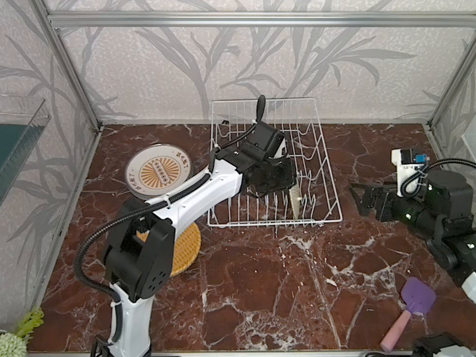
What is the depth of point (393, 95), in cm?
121.0
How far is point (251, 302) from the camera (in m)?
0.86
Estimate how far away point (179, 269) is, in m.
0.87
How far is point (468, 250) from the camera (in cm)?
53.2
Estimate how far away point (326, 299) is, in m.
0.86
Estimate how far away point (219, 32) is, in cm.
102.2
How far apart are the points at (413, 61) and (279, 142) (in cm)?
63.1
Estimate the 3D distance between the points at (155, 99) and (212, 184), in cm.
70.7
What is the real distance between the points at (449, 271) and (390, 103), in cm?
78.4
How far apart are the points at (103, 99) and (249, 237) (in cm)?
68.0
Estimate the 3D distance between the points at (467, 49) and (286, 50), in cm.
53.3
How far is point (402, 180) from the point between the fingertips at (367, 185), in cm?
11.5
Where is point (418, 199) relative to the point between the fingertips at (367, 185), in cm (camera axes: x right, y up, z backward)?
5.6, -1.6, 11.8
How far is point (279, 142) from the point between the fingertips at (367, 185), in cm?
21.7
